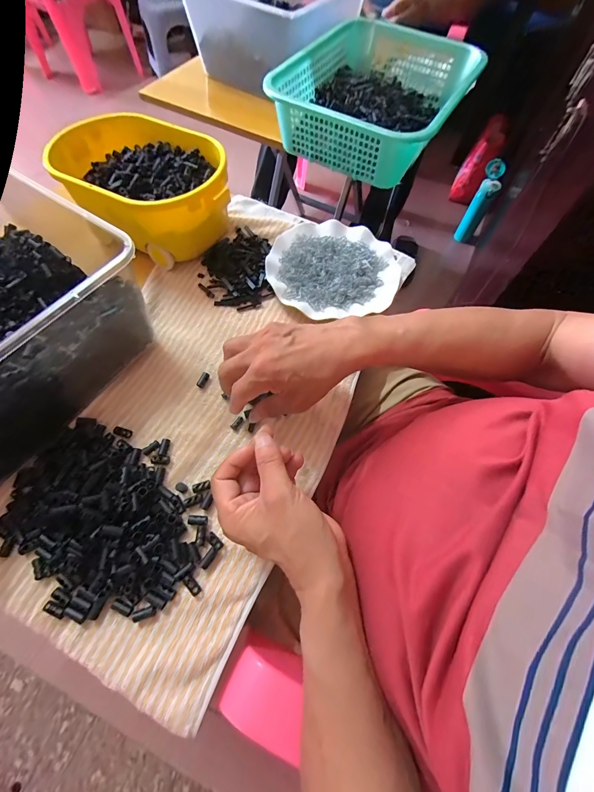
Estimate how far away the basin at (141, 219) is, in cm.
45.0
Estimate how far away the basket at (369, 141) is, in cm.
60.6
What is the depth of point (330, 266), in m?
0.45
